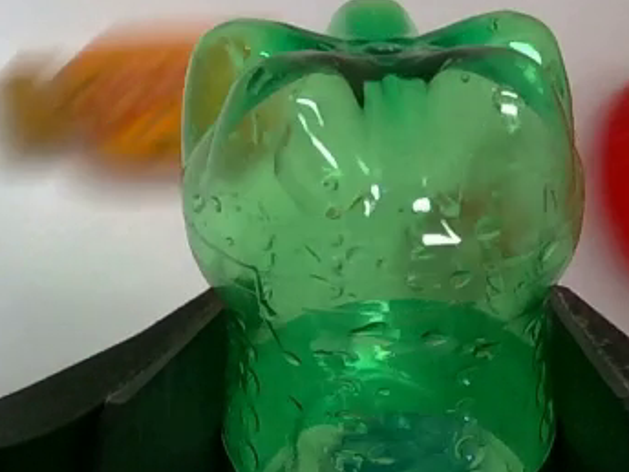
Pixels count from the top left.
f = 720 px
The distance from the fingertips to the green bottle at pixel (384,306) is 4.2 cm.
